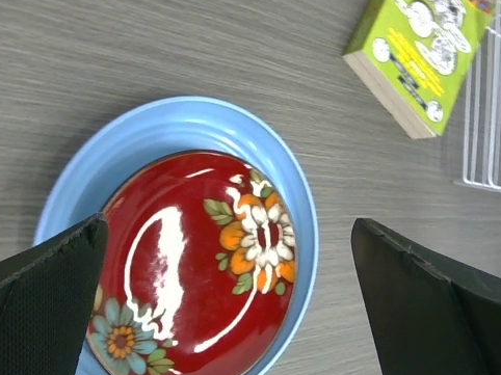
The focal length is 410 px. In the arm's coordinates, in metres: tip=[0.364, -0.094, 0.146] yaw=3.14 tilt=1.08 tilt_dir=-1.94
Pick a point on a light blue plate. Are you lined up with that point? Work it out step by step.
Light blue plate: at (168, 124)
Where the gripper would land if lowered straight down: (130, 217)
Offset right in the picture ≈ 0.022 m
Offset up in the picture ≈ 0.058 m
Picture right, in the arm's axes = (cos(yaw), sin(yaw)) = (cos(3.14), sin(3.14)) = (-1.000, 0.002)
Picture up, in the arm's axes = (-sin(yaw), cos(yaw)) = (-0.002, -1.000)
Move = offset right × picture right + offset up × picture up = 0.022 × (-1.000, 0.002) + 0.058 × (-0.002, -1.000) = (-0.022, -0.058) m
Target = tip + move = (0.364, -0.094) + (-0.022, -0.058) = (0.342, -0.152) m
Distance to move = √((-0.022)² + (-0.058)²) = 0.062 m
Lined up (within 0.02 m)? 0.062 ≥ 0.02, so no
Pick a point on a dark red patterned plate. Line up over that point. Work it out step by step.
Dark red patterned plate: at (189, 274)
Where the gripper would land if lowered straight down: (130, 217)
Offset right in the picture ≈ 0.042 m
Offset up in the picture ≈ -0.038 m
Picture right, in the arm's axes = (cos(yaw), sin(yaw)) = (cos(3.14), sin(3.14)) = (-1.000, 0.002)
Picture up, in the arm's axes = (-sin(yaw), cos(yaw)) = (-0.002, -1.000)
Move = offset right × picture right + offset up × picture up = 0.042 × (-1.000, 0.002) + (-0.038) × (-0.002, -1.000) = (-0.042, 0.038) m
Target = tip + move = (0.364, -0.094) + (-0.042, 0.038) = (0.322, -0.056) m
Distance to move = √((-0.042)² + 0.038²) = 0.057 m
Lined up before the move (within 0.02 m)? 0.057 ≥ 0.02, so no
